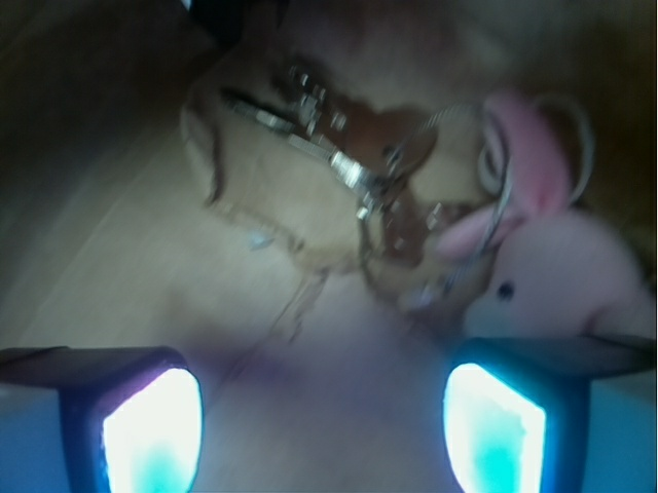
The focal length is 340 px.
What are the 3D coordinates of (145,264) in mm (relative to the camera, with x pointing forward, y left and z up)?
(111, 55, -4)

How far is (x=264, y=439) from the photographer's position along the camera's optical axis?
0.10 meters

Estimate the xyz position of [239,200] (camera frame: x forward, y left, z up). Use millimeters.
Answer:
(113, 25, 17)

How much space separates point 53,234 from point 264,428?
0.325 feet

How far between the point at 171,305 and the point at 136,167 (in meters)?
0.05

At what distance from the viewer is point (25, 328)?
109 mm

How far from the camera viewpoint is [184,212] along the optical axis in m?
0.11

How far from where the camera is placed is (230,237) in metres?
0.11

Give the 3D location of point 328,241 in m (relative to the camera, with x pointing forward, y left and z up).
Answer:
(0.108, -0.005, 0.003)

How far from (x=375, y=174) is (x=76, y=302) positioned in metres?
0.11

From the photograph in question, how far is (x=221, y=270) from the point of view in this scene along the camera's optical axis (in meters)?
0.11

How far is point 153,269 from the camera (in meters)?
0.11

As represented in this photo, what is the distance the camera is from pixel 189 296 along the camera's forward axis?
0.352 ft

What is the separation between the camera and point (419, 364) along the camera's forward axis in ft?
0.32

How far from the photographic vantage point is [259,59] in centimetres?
12.2

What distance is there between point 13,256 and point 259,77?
0.11 meters

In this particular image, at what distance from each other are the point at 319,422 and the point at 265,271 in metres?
0.05
